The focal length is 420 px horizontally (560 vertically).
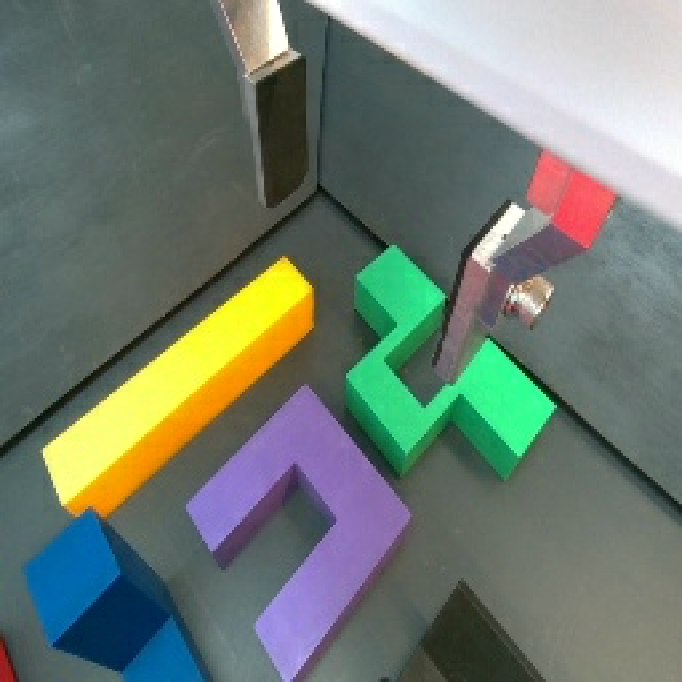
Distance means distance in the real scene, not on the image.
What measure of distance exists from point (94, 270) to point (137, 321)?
43 mm

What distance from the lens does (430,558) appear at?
0.272 m

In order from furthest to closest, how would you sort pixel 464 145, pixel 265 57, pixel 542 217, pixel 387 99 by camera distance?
pixel 387 99, pixel 464 145, pixel 265 57, pixel 542 217

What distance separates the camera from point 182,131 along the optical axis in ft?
1.165

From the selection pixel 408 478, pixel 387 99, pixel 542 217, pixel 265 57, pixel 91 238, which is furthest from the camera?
pixel 387 99

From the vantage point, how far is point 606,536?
0.910ft

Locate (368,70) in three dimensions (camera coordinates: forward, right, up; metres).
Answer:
(0.403, 0.035, 0.199)

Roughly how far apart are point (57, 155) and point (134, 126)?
0.059m

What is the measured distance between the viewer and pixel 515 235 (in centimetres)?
10.8

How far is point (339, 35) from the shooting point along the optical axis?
41.9 cm

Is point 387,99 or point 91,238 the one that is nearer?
point 91,238

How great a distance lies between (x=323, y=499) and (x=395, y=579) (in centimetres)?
6.1

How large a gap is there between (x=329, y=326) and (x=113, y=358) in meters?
0.181

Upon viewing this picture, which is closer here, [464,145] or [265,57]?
[265,57]

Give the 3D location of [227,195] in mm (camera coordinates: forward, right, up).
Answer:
(380, -96, 101)

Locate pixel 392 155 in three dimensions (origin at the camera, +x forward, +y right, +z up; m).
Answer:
(0.391, 0.056, 0.132)

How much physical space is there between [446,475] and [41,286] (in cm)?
31.6

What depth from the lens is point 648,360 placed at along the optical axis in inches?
11.38

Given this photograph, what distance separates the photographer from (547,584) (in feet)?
0.865

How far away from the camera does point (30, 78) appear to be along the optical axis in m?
0.299

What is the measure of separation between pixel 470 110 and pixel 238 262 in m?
0.229

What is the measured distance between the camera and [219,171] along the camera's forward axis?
1.227 feet

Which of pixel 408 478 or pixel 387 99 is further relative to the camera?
pixel 387 99
